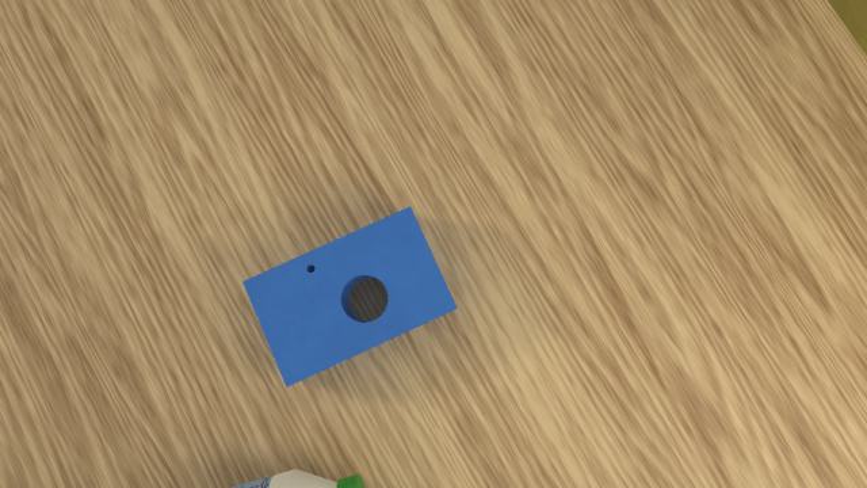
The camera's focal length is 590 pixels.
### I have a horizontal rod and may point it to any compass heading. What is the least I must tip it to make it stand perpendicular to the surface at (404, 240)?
Roughly 90 degrees

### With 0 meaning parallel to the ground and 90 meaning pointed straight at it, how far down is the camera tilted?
Roughly 83 degrees

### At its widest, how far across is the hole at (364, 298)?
Roughly 3.1 centimetres

